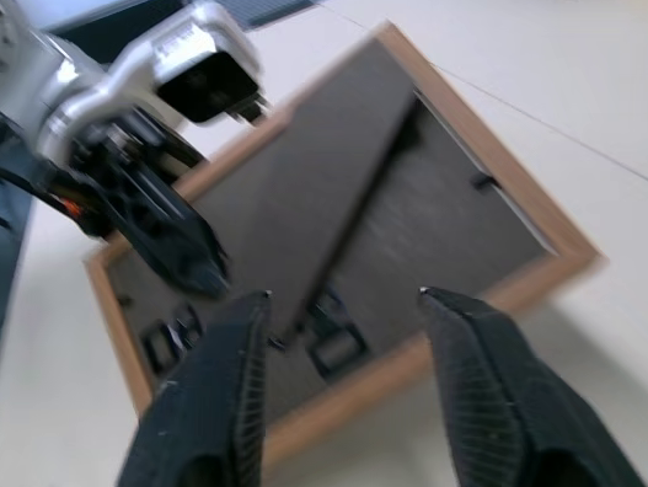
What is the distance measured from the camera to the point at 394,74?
20.8 centimetres

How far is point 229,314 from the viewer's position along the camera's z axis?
0.267 feet

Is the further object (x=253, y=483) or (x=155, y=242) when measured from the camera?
(x=155, y=242)

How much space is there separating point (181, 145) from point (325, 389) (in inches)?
5.03

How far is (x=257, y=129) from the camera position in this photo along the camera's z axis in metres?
0.222

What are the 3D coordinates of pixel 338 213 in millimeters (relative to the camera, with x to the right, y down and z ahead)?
(6, -12, 194)

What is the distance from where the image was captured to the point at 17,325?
0.337m

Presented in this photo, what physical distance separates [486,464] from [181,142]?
0.637ft

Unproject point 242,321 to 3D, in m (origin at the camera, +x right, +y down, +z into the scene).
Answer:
(-0.013, 0.013, 0.078)

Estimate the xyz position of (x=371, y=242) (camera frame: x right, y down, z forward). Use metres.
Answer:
(0.018, 0.000, 0.186)

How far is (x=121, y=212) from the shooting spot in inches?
7.81

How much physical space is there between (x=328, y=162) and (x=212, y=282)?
0.227ft

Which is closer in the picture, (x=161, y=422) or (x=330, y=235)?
(x=161, y=422)

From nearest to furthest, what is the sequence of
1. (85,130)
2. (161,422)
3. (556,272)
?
(161,422) → (556,272) → (85,130)

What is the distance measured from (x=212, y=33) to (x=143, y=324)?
0.131 m

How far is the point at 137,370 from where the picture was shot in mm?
203

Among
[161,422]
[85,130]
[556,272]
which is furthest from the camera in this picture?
[85,130]

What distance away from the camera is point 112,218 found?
204 millimetres

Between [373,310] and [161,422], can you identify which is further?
[373,310]

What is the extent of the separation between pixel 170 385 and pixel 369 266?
0.125m

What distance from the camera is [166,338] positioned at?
199mm

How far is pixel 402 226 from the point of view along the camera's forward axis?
18.3 cm

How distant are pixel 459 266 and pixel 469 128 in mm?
54
